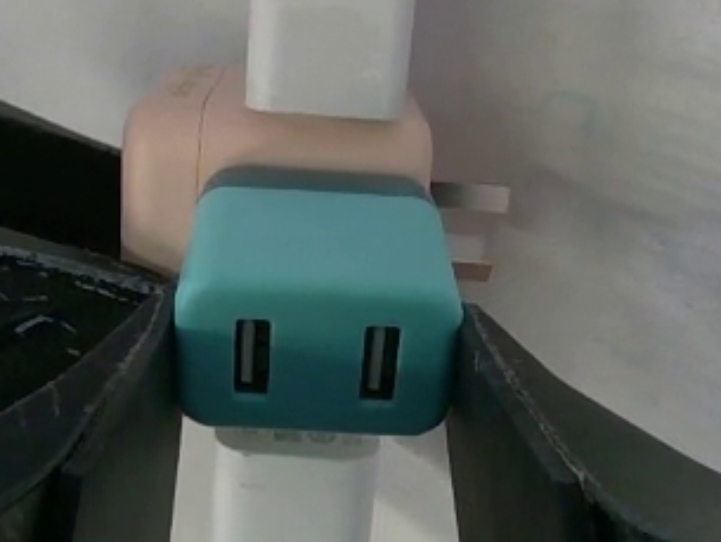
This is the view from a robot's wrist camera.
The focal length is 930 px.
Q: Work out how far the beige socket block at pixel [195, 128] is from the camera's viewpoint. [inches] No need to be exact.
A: 7 in
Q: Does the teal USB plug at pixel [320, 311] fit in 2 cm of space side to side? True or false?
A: false
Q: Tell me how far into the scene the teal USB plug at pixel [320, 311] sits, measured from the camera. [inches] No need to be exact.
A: 5 in
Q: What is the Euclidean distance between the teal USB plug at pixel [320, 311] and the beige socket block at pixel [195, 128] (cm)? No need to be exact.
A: 5 cm
